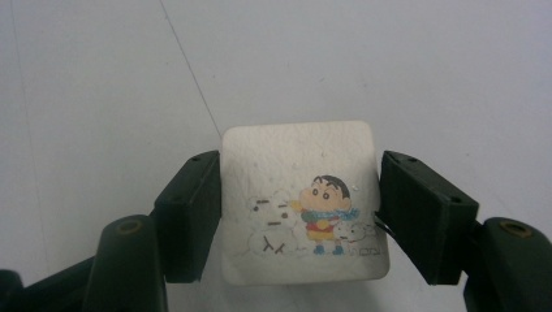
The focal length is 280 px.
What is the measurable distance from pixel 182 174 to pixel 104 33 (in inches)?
5.96

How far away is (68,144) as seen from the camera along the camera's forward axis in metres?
0.147

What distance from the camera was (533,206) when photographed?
0.135m

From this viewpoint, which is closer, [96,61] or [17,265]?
[17,265]

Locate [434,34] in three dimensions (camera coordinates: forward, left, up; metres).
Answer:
(0.176, -0.099, 0.076)

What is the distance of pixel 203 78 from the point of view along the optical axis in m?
0.163

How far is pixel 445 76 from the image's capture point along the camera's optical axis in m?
0.164

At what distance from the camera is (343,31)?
0.176 meters

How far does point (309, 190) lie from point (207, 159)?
33 mm

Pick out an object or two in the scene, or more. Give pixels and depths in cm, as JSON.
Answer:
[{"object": "card", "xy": [302, 200], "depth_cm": 8.5}]

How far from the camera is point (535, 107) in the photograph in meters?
0.155

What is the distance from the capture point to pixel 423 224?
0.071 meters

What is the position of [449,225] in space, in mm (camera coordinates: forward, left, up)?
(64, -40, -16)

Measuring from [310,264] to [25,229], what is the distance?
13.6 centimetres

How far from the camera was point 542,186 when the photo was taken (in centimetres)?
13.8

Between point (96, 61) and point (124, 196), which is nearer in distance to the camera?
point (124, 196)

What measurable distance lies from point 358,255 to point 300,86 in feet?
0.342

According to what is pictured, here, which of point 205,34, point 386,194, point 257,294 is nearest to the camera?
point 386,194
